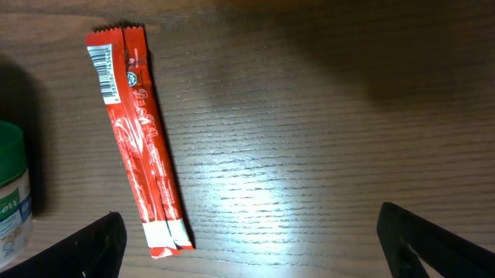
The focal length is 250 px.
Query: Which direction, left or right, aligns the end effector with the jar at (x=16, y=218)?
Result: Easy: left.
Query: how much do we translate the arm in the plane at right angles to the fingers to target the green cap at (x=12, y=150)
Roughly is fine.
Result: Shift 14 centimetres left and 0 centimetres up.
Query: Please estimate how far the green cap at (x=12, y=150) lies ahead of the gripper tips along its pointing axis. Roughly is fine.
Result: Something like 6 centimetres.
